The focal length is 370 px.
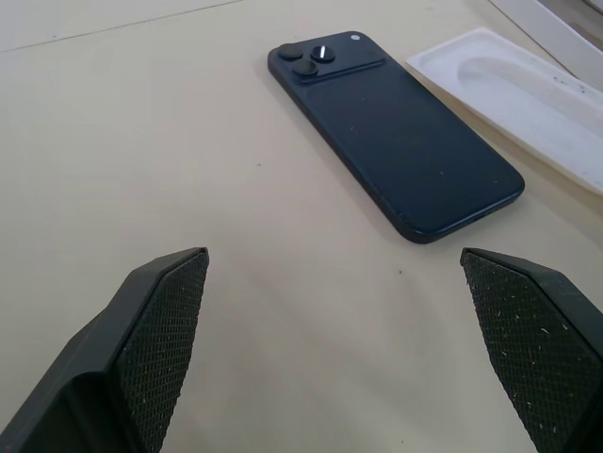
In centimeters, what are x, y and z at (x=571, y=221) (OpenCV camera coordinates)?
(13.9, -0.4, 18.9)

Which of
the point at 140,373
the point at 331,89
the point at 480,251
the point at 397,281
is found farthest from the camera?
the point at 331,89

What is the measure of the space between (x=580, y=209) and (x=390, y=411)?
15.6 cm

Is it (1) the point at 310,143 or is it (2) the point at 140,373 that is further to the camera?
(1) the point at 310,143

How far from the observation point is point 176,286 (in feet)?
0.261

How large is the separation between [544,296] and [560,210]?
15.5 centimetres

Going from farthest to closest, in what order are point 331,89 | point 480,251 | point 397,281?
point 331,89 > point 397,281 > point 480,251

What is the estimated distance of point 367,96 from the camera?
0.221m

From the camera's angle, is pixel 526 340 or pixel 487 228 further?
pixel 487 228

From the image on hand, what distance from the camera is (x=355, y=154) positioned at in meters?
0.191

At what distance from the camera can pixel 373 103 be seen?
0.218 metres

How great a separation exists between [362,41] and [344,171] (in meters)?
0.111

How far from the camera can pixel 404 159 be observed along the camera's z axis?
0.636 ft

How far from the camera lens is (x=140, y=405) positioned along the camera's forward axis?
0.062 meters

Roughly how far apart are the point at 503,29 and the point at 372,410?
30.9 cm

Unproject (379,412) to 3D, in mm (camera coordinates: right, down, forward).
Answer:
(26, 61, 122)

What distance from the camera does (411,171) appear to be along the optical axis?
188mm

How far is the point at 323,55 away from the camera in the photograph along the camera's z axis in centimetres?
23.3

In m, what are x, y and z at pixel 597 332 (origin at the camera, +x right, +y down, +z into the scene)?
(0.049, 0.017, 0.060)

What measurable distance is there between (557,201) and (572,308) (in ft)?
0.527

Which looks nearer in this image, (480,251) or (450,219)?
(480,251)

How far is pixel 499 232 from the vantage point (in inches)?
7.23

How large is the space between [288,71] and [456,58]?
12.0 centimetres
